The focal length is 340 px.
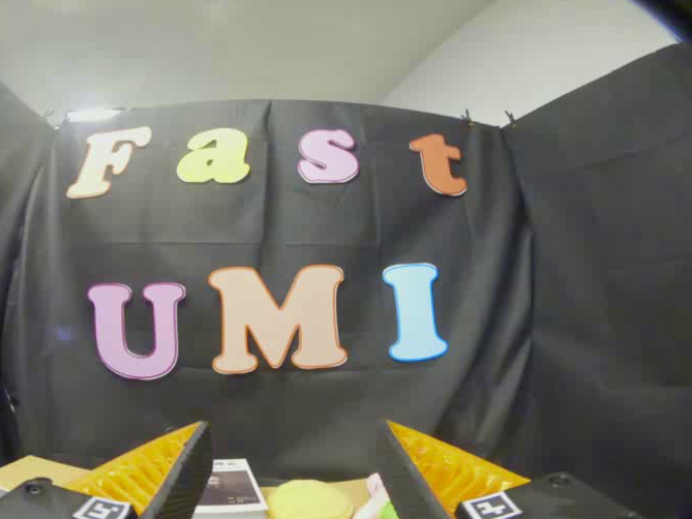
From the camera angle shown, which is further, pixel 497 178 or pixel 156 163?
pixel 497 178

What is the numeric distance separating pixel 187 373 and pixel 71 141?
110.0 cm

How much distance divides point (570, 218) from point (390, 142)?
26.86 inches

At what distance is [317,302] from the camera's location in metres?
0.921

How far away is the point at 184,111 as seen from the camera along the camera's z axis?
41.12 inches

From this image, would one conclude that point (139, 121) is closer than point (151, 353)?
No

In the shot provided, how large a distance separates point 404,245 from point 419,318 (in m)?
0.259

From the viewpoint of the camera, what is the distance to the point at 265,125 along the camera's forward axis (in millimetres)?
1074

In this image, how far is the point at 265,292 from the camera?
90.2cm

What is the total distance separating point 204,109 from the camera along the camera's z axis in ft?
3.481

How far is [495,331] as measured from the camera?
0.983 m

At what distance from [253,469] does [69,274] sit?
0.888 m

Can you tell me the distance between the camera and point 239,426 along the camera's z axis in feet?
2.600

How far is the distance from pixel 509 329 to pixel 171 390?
3.410 feet

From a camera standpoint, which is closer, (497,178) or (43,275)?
(43,275)

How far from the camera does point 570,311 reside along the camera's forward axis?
867mm

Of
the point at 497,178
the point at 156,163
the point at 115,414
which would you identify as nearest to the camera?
the point at 115,414

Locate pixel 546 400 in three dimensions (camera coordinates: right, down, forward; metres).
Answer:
(0.650, 0.473, 0.841)

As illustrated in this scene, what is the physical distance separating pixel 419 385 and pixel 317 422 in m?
0.315

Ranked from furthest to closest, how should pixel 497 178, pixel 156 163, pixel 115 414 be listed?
pixel 497 178
pixel 156 163
pixel 115 414

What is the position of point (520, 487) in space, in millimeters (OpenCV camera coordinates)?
(53, 70, 65)

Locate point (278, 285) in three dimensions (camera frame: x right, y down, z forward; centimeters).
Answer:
(-18.5, 8.2, 92.0)

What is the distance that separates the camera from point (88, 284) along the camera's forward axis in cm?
80.9
